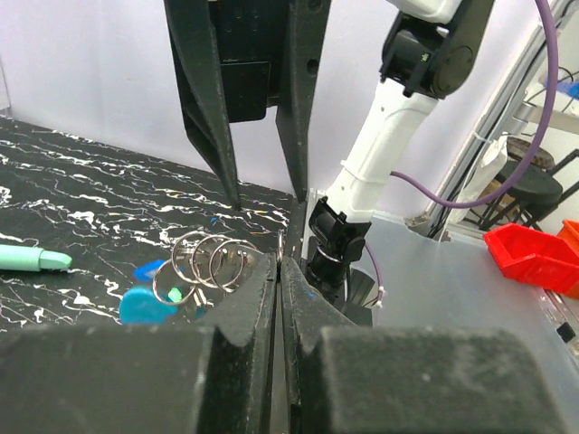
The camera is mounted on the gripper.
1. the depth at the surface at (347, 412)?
3.0 centimeters
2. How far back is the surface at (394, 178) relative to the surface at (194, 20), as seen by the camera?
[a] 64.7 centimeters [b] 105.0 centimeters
a
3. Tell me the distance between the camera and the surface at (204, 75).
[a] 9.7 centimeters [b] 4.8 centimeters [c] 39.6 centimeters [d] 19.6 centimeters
d
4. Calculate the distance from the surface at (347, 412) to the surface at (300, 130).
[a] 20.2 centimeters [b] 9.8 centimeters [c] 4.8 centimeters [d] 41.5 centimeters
a
